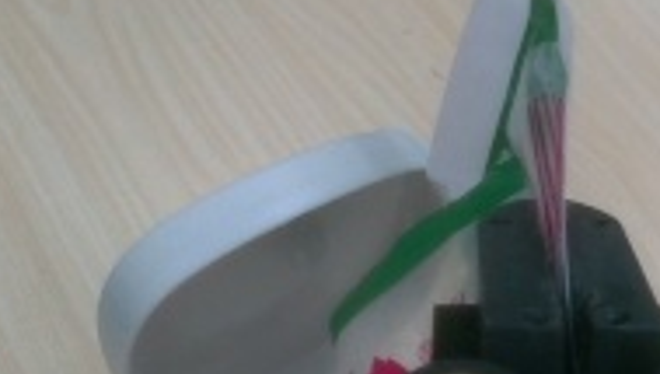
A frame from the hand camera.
Subtracting the depth of the bag at (x=518, y=68) from that of the white holder at (x=235, y=298) gives 1.2 inches.
Subtracting the depth of the surface at (x=354, y=155) from that of the surface at (x=368, y=117) gives 9.5 inches.
Between the surface at (x=162, y=92) and the surface at (x=570, y=337), the one more in the foreground is the surface at (x=570, y=337).
The z-distance from the camera to the surface at (x=57, y=152) is 13.7 inches.
The range from the camera to the surface at (x=179, y=36) is 15.6 inches.
From the lens, the surface at (x=99, y=110) is about 14.3 inches away.
In the real scene, the bag at (x=518, y=68) and the surface at (x=99, y=110) are separated by 11.2 inches, point to point.
